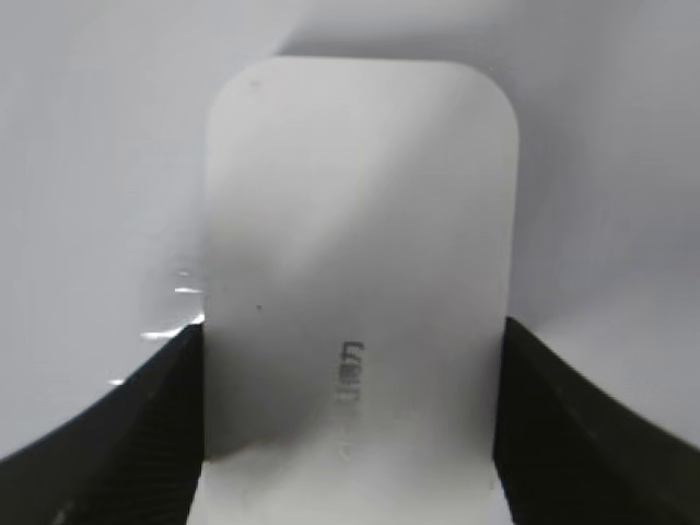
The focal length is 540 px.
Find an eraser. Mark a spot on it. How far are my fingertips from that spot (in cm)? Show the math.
Where the fingertips would meet: pixel (347, 355), depth ≈ 12.1 cm
Eraser: pixel (361, 273), depth ≈ 10.4 cm
Forward = object depth - fingertip depth = 10.4 - 12.1 = -1.7 cm
Right of the fingertips ≈ 0.3 cm
Down from the fingertips ≈ -1.9 cm
Distance = sqrt(forward^2 + right^2 + down^2) = sqrt((-1.7)^2 + 0.3^2 + (-1.9)^2) = 2.6 cm
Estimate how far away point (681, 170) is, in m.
0.13
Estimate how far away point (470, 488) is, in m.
0.11
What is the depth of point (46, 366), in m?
0.16
